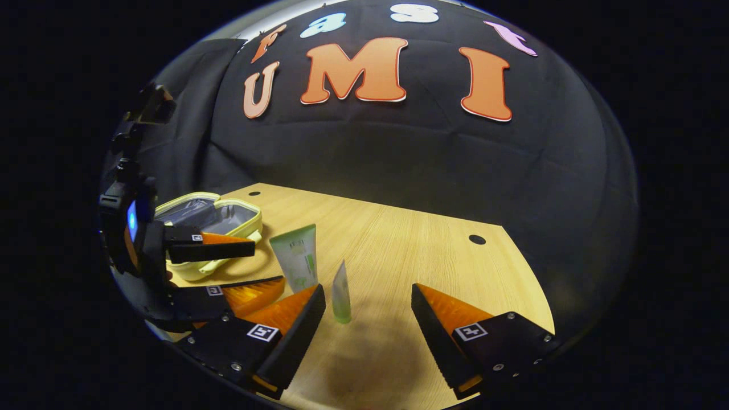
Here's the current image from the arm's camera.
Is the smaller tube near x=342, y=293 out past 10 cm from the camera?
Yes
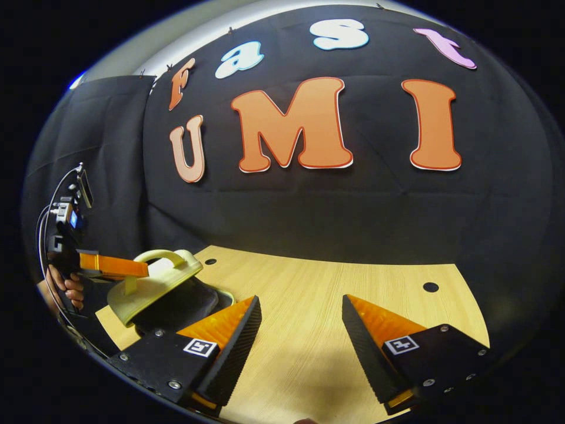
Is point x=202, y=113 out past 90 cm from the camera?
No
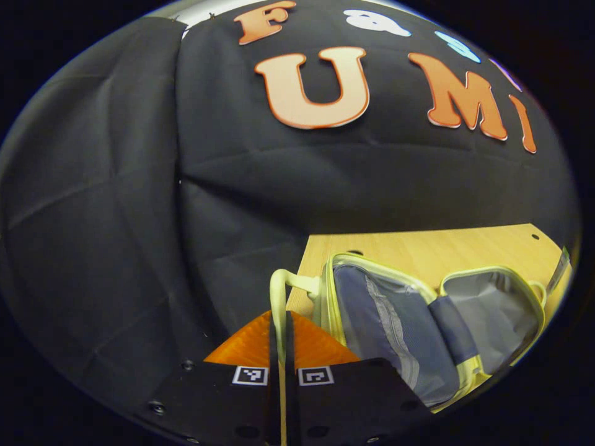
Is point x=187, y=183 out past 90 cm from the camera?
No
